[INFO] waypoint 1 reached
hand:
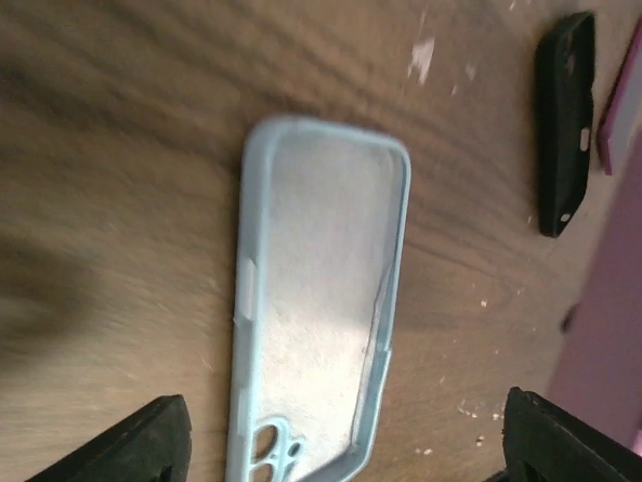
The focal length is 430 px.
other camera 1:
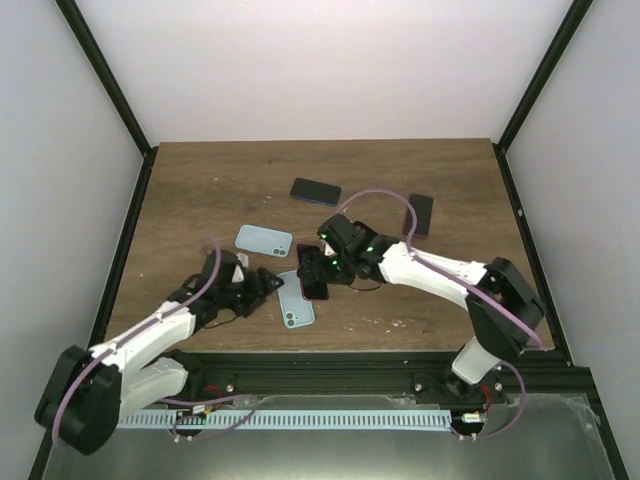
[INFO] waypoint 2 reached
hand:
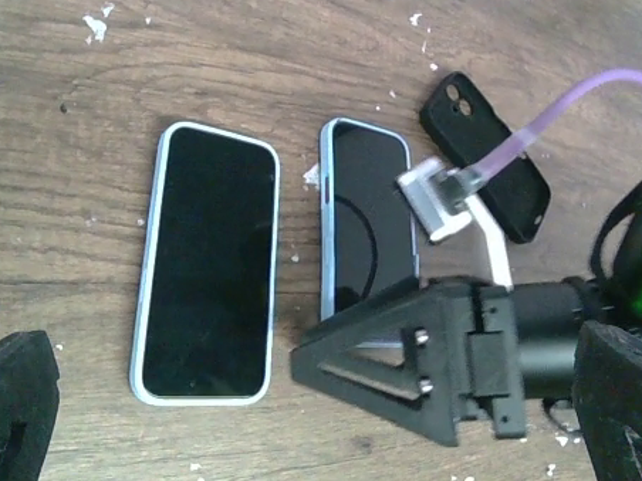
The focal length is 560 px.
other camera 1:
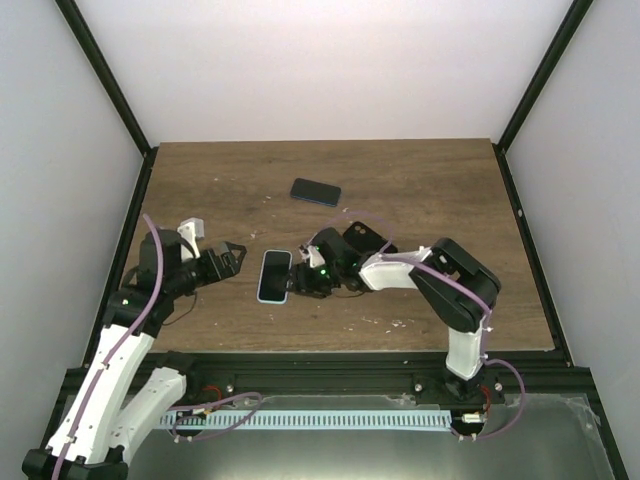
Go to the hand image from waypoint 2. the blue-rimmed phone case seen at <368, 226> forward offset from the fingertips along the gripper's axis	0.252 m
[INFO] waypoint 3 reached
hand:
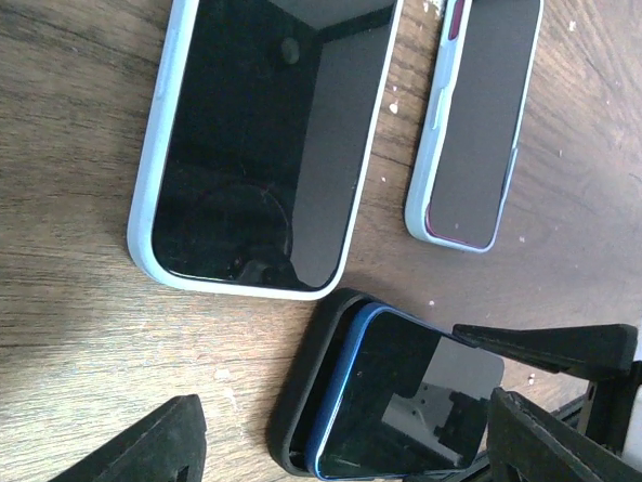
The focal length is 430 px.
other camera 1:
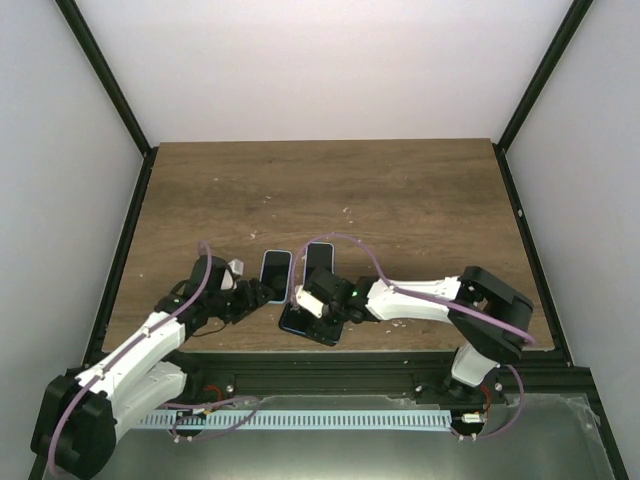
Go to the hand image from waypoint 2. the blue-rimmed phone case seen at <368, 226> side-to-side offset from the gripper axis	0.038 m right
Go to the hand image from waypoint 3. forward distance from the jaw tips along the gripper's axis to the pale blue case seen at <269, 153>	0.060 m
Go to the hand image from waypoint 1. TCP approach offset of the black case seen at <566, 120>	0.252 m
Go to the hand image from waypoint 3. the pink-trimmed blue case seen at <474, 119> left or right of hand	right
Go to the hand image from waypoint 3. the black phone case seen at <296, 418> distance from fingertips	0.067 m
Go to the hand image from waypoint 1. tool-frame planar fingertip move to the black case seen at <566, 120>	0.163 m right / 0.037 m up
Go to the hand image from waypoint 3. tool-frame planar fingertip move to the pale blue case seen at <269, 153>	0.023 m left / 0.048 m up
